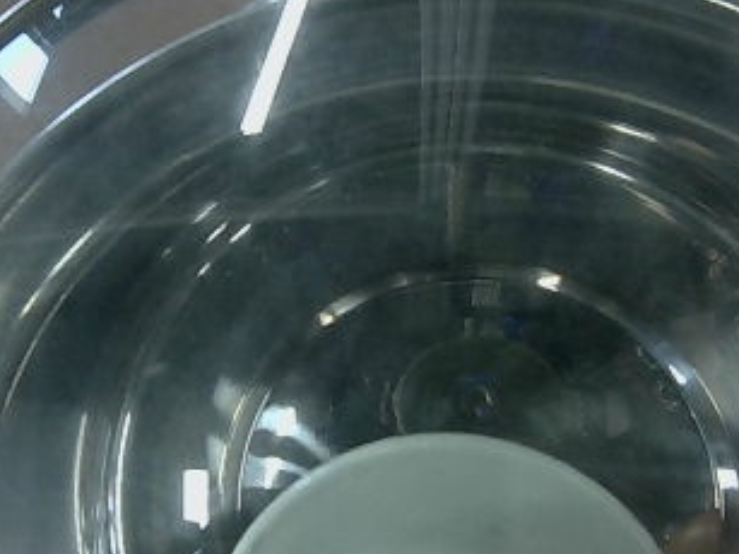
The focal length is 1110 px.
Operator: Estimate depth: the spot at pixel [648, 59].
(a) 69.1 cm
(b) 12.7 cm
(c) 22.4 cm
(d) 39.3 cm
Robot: (c)
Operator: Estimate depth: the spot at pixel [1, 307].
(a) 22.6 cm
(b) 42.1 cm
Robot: (a)
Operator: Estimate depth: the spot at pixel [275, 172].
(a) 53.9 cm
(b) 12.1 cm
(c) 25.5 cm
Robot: (c)
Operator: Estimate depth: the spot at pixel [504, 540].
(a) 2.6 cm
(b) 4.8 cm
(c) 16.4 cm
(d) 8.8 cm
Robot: (c)
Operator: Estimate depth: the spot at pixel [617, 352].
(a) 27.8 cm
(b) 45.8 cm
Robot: (a)
